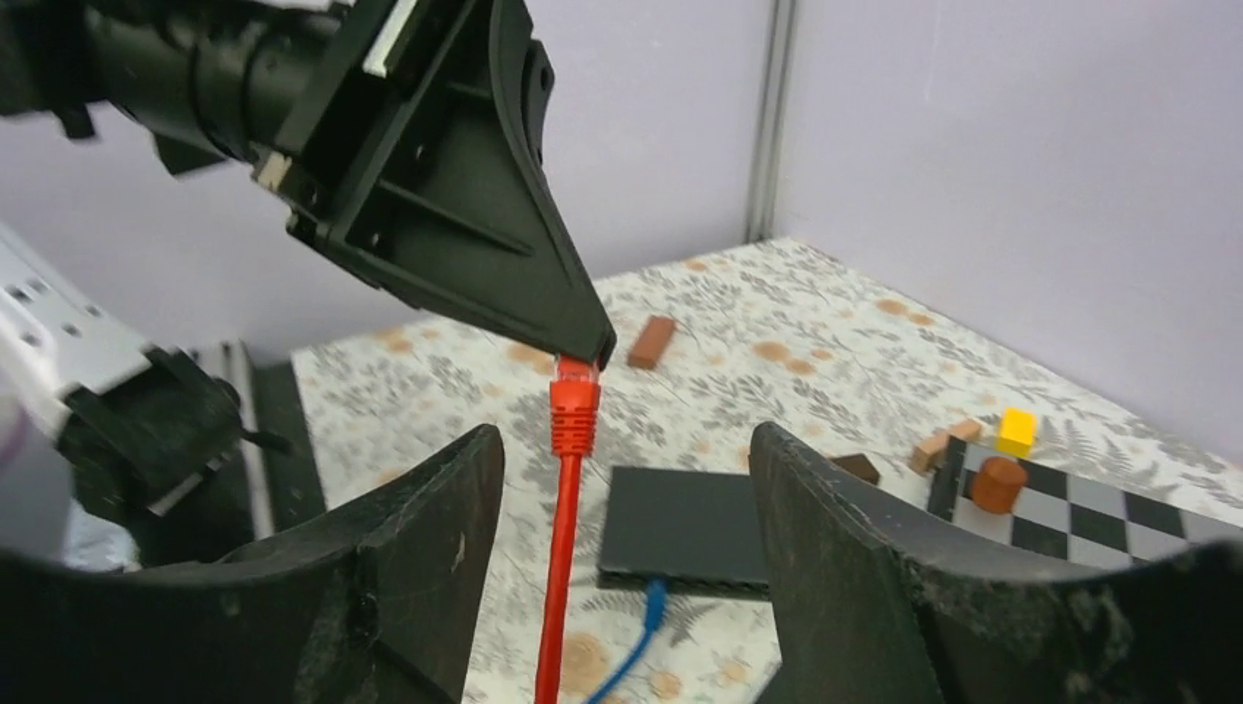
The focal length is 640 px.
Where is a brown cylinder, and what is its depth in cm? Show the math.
Location: (998, 483)
Edges: (985, 509), (1011, 460)
Span in the image = √((1011 − 985)² + (509 − 460)²) = 55 px
True span ≈ 3.9 cm
Distance from the camera = focal length × true span / span in the image = 640 × 3.9 / 55 = 45.4 cm
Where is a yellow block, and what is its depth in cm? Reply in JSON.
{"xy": [1016, 433], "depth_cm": 54.4}
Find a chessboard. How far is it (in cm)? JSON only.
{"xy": [1081, 521], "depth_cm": 44.3}
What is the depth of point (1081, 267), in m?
0.623
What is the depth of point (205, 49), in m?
0.197
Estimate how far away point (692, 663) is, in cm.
39.0
